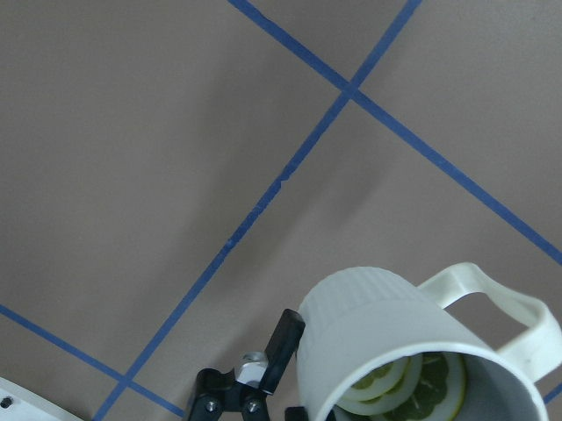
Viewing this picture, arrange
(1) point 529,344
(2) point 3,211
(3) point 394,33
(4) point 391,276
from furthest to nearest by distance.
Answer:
(2) point 3,211 > (3) point 394,33 > (4) point 391,276 > (1) point 529,344

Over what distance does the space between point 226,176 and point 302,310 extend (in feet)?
0.691

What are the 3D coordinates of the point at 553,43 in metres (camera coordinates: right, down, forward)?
(0.231, -0.144, 0.344)

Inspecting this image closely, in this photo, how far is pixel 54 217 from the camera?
1.315ft

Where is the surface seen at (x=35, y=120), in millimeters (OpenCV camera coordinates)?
(-225, -85, 372)

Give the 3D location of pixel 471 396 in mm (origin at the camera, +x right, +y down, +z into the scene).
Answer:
(85, 82, 181)

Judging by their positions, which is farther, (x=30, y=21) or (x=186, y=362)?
(x=186, y=362)

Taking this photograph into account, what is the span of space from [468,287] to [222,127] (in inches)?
9.72

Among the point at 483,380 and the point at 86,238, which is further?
the point at 86,238

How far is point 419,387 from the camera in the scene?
0.194 metres

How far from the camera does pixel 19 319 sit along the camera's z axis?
0.436 meters

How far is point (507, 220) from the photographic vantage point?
0.392 metres

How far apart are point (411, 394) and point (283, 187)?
0.756 ft

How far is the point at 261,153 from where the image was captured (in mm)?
378

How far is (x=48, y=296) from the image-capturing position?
0.427m

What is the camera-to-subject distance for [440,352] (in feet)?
0.637

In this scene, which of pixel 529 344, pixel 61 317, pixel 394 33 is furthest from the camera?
pixel 61 317

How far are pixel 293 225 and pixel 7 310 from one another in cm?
31.9

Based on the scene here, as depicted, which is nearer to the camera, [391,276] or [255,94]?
[391,276]

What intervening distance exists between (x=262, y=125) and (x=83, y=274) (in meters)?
0.238

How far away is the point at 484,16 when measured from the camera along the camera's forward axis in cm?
33.9

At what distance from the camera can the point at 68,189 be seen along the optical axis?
0.392 metres

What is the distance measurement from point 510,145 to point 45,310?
1.612ft
